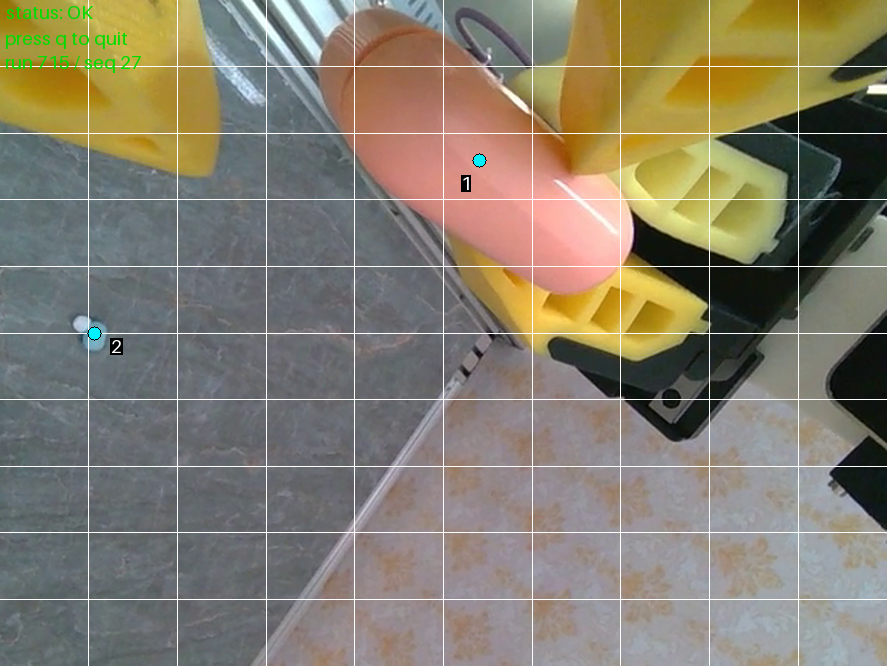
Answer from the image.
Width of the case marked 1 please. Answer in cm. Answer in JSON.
{"estimate_cm": 2.3}
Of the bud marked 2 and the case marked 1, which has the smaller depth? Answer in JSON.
{"estimate": "case"}
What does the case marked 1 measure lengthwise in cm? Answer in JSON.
{"estimate_cm": 6.0}
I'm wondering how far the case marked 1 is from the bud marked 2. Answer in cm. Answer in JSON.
{"estimate_cm": 40.8}
